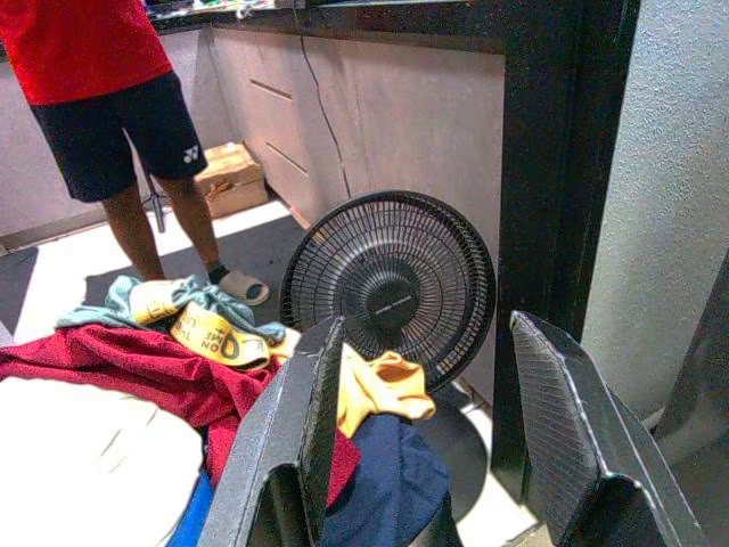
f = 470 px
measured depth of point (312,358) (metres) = 0.087
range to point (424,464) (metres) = 0.418
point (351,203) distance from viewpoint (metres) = 0.698
